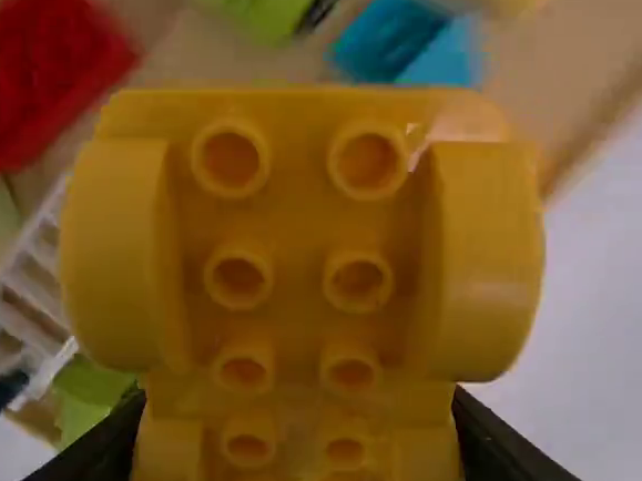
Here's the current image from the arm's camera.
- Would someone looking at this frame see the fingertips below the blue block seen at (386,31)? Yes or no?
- Yes.
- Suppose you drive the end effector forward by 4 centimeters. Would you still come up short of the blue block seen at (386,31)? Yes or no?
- Yes.
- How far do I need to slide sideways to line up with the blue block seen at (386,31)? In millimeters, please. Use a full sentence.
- The lateral move that lines the hand up with the blue block seen at (386,31) is 28 millimeters right.
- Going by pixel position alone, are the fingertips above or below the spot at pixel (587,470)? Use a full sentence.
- The fingertips appear above the spot at pixel (587,470) in the 2D image.
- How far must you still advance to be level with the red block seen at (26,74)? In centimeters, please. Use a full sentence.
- In the pointing direction, the distance still to close between the jaws and the red block seen at (26,74) is 8.0 centimeters.
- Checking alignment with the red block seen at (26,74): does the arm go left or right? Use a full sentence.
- To reach the red block seen at (26,74), the hand has to go left.
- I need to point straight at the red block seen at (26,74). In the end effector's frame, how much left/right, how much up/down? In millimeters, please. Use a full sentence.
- Aligning the claw with the red block seen at (26,74) in gripper coordinates takes 88 millimeters left and 63 millimeters up.
